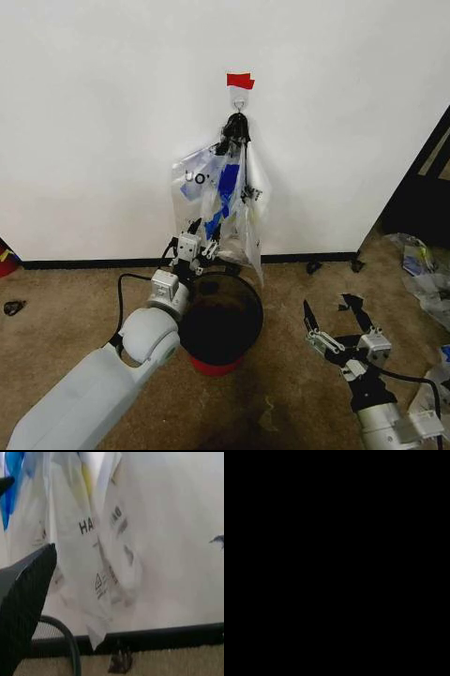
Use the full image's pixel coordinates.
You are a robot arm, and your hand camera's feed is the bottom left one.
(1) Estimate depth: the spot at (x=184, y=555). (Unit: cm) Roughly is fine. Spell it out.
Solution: fifty-three centimetres
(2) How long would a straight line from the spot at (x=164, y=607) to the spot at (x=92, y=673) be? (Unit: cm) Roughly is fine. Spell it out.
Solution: twenty-three centimetres
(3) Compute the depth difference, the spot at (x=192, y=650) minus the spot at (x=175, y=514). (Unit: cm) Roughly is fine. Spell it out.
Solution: eleven centimetres
